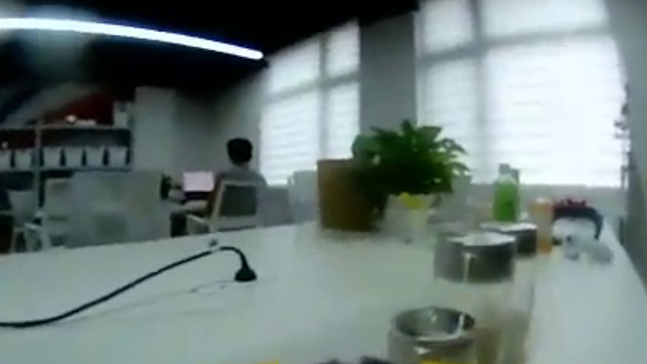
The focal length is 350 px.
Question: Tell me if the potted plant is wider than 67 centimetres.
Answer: no

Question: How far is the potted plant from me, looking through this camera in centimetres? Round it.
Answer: 106 centimetres

